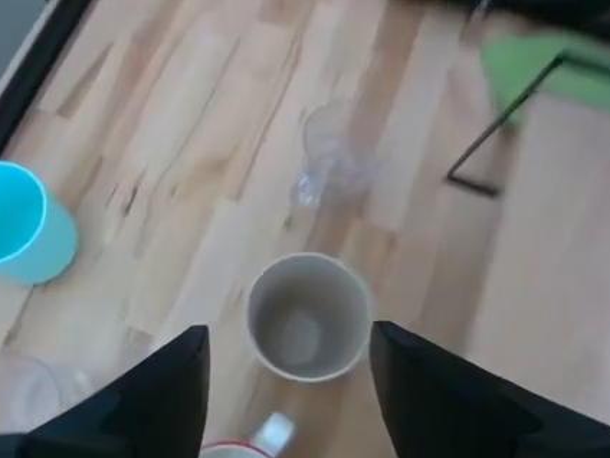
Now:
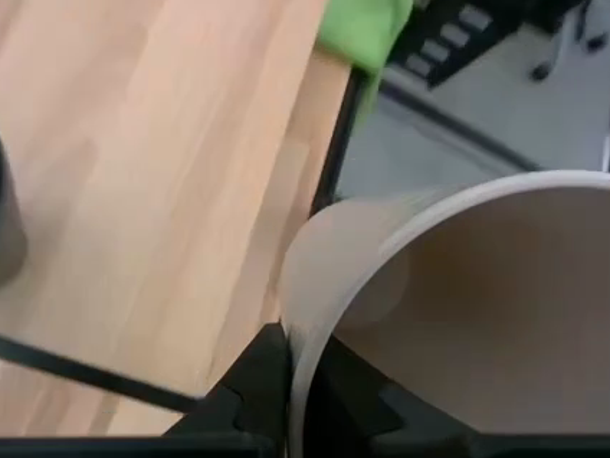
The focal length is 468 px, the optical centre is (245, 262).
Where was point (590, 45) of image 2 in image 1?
out of view
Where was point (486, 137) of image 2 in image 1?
out of view
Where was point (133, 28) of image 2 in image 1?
[586, 354]
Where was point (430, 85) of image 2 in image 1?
out of view
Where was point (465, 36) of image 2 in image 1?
out of view
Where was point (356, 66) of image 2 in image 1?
out of view
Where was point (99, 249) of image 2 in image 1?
out of view
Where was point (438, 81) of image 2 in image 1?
out of view
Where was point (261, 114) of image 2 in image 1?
out of view
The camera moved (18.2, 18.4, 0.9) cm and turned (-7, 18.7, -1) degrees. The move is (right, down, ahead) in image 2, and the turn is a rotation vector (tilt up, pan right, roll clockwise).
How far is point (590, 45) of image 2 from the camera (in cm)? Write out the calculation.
Same point in image 1: out of view, so can't triangulate
Estimated depth ≈ 201.4 cm
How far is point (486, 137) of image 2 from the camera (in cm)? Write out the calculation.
Same point in image 1: out of view, so can't triangulate
Estimated depth ≈ 174.3 cm
